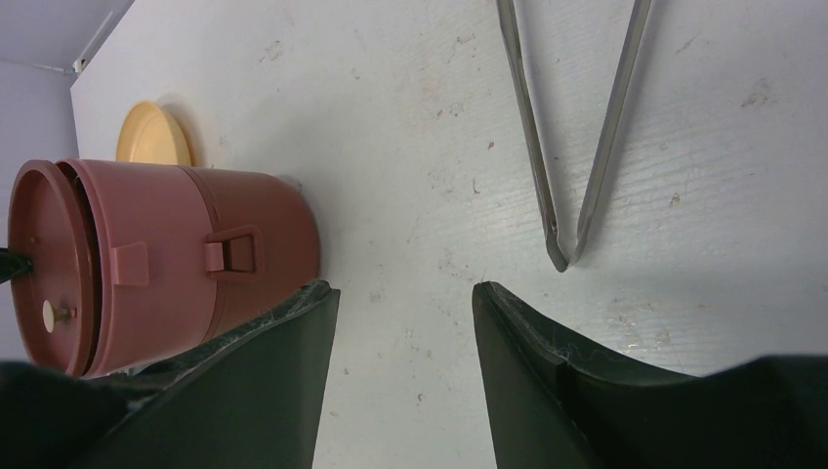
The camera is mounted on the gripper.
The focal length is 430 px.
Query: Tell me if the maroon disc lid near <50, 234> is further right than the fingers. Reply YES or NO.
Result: NO
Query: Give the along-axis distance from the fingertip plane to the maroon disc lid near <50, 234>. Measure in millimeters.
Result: The along-axis distance from the fingertips to the maroon disc lid near <50, 234> works out to 99 mm.
